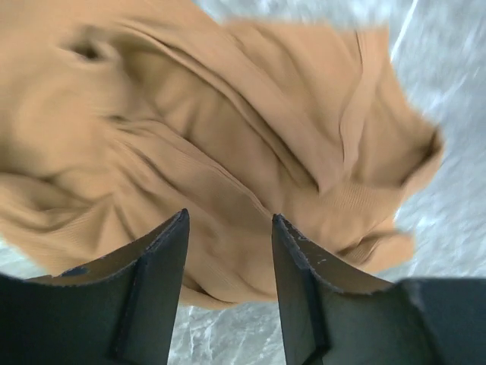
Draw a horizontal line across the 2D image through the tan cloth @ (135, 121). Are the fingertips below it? yes
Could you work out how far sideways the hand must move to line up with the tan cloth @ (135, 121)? left 55 mm
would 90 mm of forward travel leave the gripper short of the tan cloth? no
